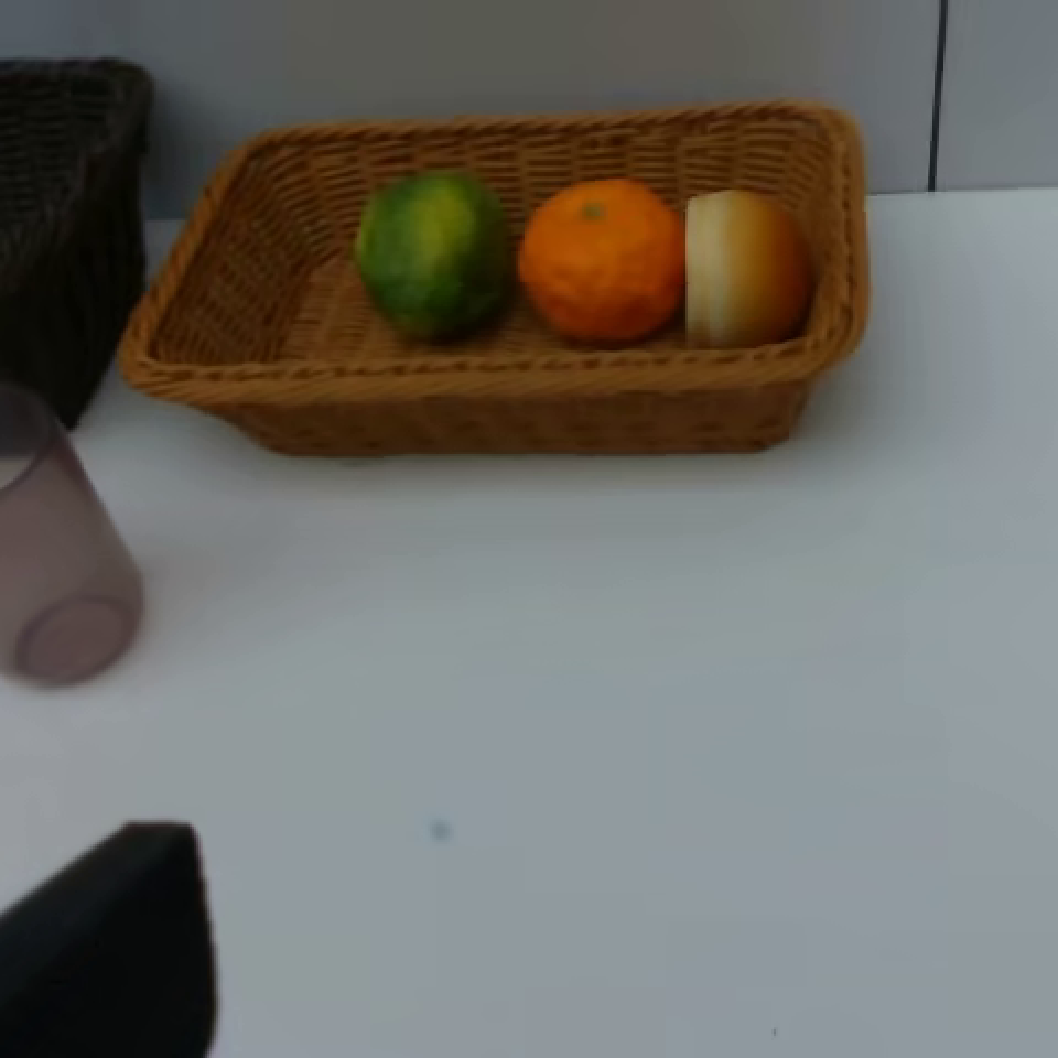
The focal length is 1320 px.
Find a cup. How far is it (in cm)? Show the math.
Pixel: (38, 563)
Edges: (52, 415), (52, 686)
Size in the image = 686 - 415 = 271 px
Real size ~ 9.1 cm
Distance from the camera = focal length * real size / size in the image = 1320 * 9.1 / 271 = 44.3 cm
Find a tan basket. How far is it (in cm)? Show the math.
Pixel: (514, 406)
Edges: (151, 290), (869, 275)
Size in the image = sqrt((869 - 151)**2 + (290 - 275)**2) = 718 px
Real size ~ 26.1 cm
Distance from the camera = focal length * real size / size in the image = 1320 * 26.1 / 718 = 48.0 cm
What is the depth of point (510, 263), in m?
0.54
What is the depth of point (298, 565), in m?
0.47
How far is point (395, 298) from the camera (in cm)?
50.7
